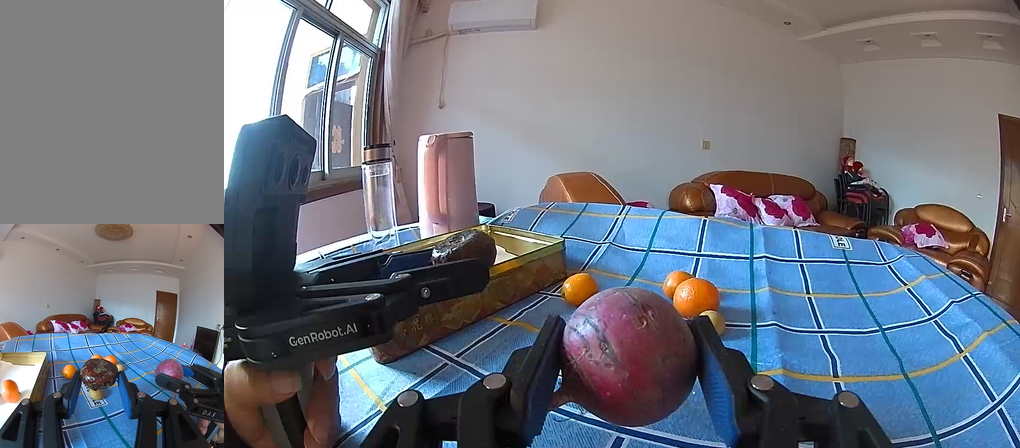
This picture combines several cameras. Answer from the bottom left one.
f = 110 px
Q1. Estimate the distance between the camera and the gold tray at column 18, row 355. In centimetres, please. Return JSON.
A1. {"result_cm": 28.3}

Q2. Determine whether the small yellow fruit at column 95, row 394 or the dark mottled brown fruit at column 98, row 374 is closer to the camera. Return JSON.
A2. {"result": "dark mottled brown fruit"}

Q3. will need to grip the dark mottled brown fruit at column 98, row 374, how wide is it
In centimetres, please. Return JSON.
A3. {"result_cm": 3.7}

Q4. depth from camera for the blue checked cloth at column 138, row 349
In centimetres, please. Return JSON.
A4. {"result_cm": 49.8}

